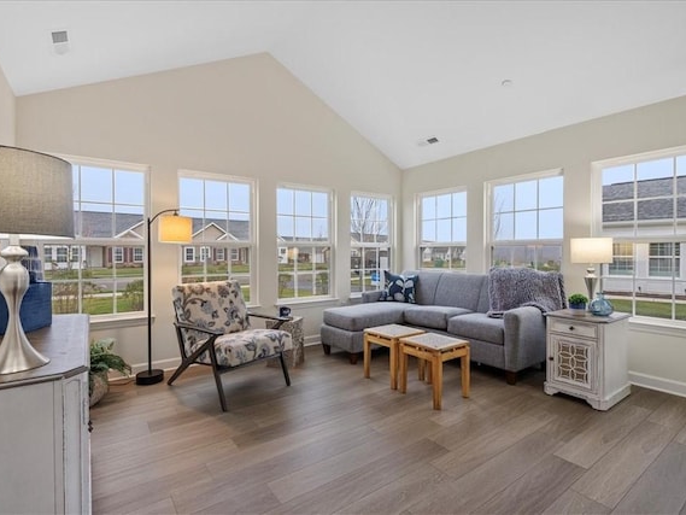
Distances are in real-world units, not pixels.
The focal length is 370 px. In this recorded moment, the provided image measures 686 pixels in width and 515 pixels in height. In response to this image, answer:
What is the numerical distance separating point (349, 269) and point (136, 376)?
9.04 ft

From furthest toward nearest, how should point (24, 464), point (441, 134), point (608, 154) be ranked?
point (441, 134) > point (608, 154) > point (24, 464)

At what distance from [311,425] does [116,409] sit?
148cm

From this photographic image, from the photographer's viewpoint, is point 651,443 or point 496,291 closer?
point 651,443

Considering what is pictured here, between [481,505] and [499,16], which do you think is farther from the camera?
[499,16]

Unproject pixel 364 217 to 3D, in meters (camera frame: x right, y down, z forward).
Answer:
(0.30, -0.56, 5.23)

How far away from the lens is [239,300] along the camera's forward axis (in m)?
3.55

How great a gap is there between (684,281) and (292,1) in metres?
4.01

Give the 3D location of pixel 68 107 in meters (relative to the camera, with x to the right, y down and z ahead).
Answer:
(-2.31, -1.26, 3.03)

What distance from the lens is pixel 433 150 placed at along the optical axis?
4892mm

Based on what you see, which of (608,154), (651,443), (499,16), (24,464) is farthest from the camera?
(608,154)

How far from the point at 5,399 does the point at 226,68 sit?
3.72 metres

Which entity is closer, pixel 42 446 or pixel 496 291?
pixel 42 446

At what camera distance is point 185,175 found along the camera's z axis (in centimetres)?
369

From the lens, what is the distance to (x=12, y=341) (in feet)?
3.52

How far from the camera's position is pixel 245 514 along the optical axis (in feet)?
5.46

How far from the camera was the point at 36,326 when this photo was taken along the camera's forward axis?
1657mm

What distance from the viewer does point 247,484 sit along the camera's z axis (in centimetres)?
187

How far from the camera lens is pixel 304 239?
463 cm

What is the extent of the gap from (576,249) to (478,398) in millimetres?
1535

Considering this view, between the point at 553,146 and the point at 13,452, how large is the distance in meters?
4.64

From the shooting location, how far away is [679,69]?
2.96m

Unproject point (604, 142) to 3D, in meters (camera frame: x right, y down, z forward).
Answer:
(2.49, -1.09, 3.60)
